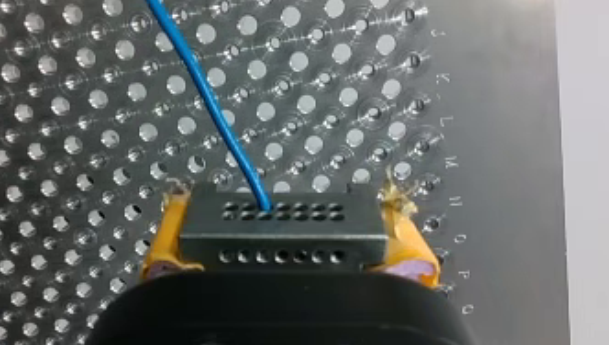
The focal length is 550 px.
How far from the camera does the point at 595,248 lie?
0.32 meters

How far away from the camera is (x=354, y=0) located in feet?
0.85

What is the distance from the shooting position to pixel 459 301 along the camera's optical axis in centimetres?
31.6

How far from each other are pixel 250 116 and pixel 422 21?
0.308ft

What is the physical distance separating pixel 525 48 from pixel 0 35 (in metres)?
0.25

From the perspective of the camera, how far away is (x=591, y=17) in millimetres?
280

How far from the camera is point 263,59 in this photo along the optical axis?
0.866 ft

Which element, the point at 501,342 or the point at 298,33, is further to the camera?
the point at 501,342

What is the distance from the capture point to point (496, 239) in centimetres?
30.3

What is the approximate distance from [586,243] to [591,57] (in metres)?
0.10

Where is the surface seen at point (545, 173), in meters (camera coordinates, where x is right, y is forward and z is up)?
(0.124, 0.291, -0.001)

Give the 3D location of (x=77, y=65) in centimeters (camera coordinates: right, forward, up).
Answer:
(-11.0, 26.7, 5.2)

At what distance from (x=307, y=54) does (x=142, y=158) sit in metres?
0.10

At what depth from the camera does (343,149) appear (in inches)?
11.22

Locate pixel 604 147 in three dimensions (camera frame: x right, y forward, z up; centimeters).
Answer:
(15.7, 29.8, 1.3)

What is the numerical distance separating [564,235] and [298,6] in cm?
18.5

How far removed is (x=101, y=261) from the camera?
11.72 inches

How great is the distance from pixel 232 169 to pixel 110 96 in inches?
2.73

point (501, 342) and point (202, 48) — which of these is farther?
point (501, 342)

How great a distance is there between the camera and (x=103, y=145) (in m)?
0.28
